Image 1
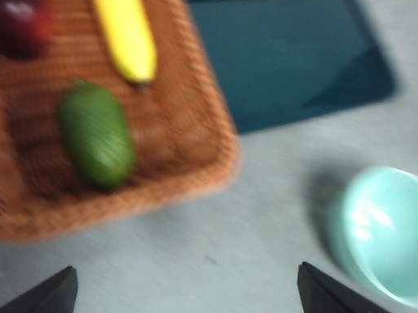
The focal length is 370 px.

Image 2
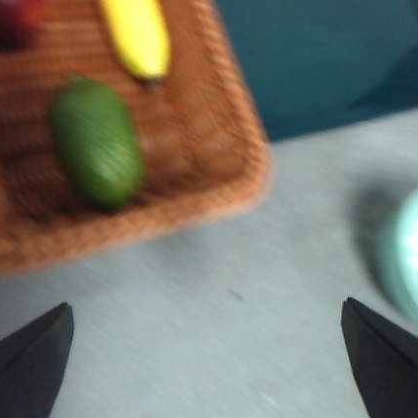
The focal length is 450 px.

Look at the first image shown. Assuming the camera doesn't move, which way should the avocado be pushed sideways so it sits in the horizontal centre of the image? right
